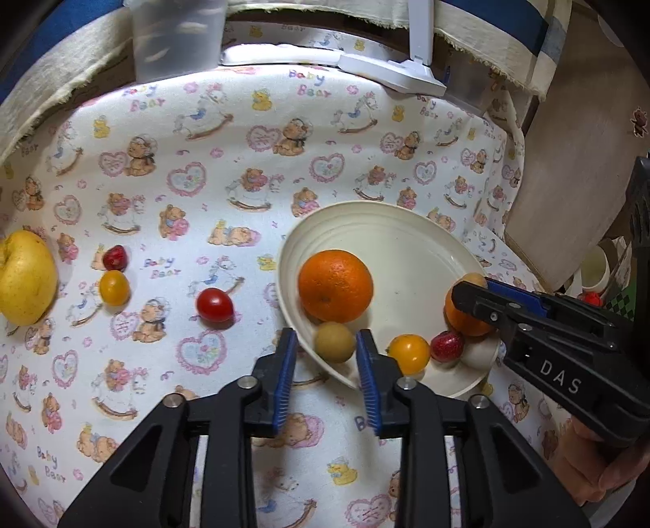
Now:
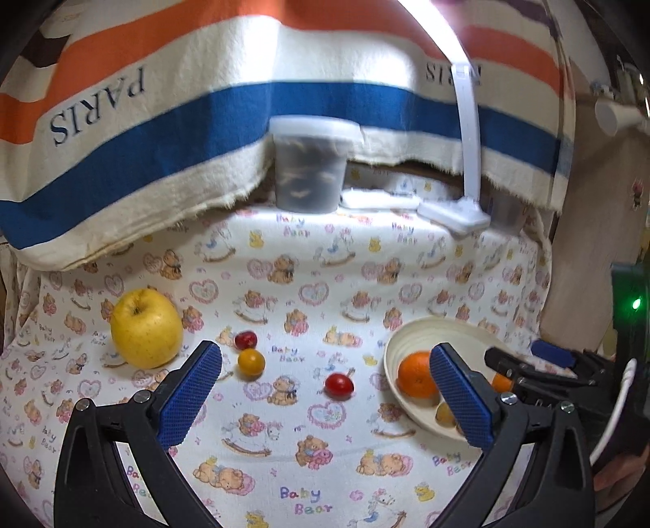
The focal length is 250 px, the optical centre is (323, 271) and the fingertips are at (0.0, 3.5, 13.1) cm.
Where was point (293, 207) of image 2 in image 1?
[150, 75]
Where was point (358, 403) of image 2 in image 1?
[243, 331]
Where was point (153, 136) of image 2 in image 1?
out of view
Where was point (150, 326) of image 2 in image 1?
[11, 277]
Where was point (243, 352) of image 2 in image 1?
[105, 276]
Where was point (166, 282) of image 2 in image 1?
[34, 215]
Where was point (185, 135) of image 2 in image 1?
out of view
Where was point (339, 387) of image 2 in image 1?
[214, 310]
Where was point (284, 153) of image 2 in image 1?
[137, 16]
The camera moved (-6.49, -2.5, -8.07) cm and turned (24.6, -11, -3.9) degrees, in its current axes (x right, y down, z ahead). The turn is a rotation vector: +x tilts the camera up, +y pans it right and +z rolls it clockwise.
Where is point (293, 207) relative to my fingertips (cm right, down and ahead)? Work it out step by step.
In image 1: (150, 75)
Lens distortion: too large to triangulate
Depth by eye ≈ 27.1 cm
Right of the camera ≈ -3.3 cm
Down from the camera ≈ -7.1 cm
From the fingertips = (right, down, depth) - fingertips = (-3.3, -7.1, 27.1) - (0.0, 3.5, 13.1) = (-3.3, -10.6, 14.0) cm
Between the fingers? no
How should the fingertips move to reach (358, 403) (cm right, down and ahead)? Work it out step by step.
In image 1: (243, 331)
Lens distortion: too large to triangulate
Depth by eye ≈ 22.1 cm
Right of the camera ≈ 3.4 cm
Down from the camera ≈ 13.0 cm
From the fingertips = (right, down, depth) - fingertips = (3.4, 13.0, 22.1) - (0.0, 3.5, 13.1) = (3.4, 9.5, 9.0) cm
Between the fingers? no
